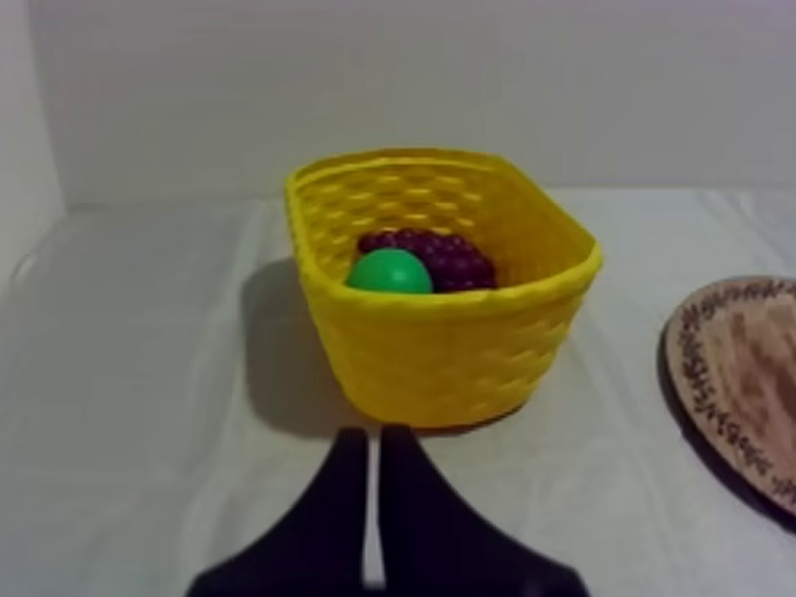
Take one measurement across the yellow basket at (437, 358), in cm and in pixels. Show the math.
Real size ~ 17.7 cm
Edge pixels: (307, 300), (599, 268)
Size in the image = sqrt((599 - 307)**2 + (300 - 268)**2) = 294 px
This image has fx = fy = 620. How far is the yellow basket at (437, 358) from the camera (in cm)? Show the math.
Depth = focal length * real size / size in the image = 620 * 17.7 / 294 = 37.3 cm
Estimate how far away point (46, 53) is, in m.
0.63
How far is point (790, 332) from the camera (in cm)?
44.9
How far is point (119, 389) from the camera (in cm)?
45.4
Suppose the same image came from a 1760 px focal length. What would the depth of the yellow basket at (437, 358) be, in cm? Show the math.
Depth = focal length * real size / size in the image = 1760 * 17.7 / 294 = 106.0 cm
